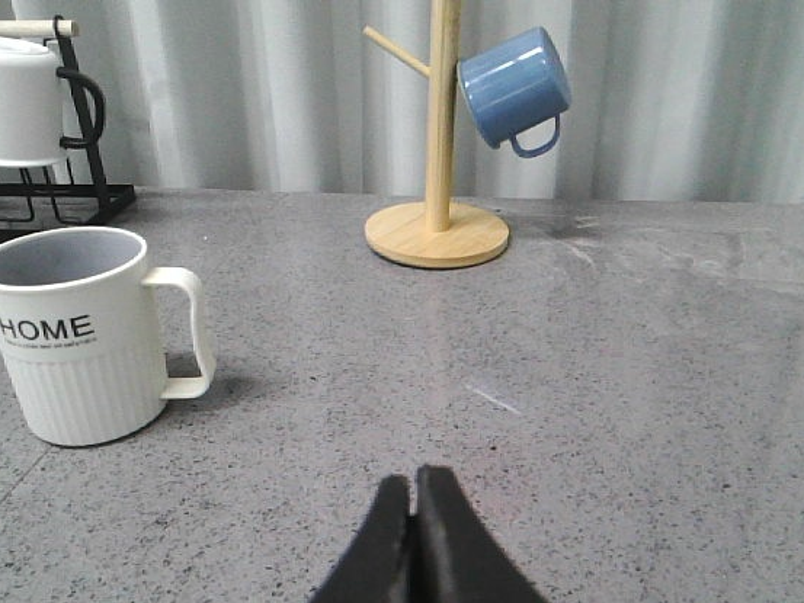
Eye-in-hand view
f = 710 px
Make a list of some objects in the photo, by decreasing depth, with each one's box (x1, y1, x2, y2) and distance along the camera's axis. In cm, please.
wooden mug tree: [363, 0, 509, 269]; 61.6 cm
blue mug: [458, 28, 571, 158]; 52.0 cm

